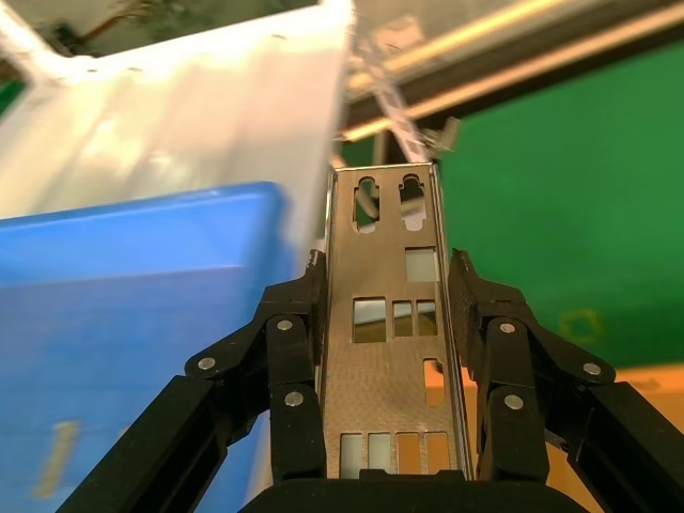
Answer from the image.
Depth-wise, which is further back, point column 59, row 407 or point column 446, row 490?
point column 59, row 407
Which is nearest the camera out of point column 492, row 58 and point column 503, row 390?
point column 503, row 390
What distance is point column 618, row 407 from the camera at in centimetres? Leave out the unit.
8.9
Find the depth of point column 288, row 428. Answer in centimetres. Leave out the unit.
8.8
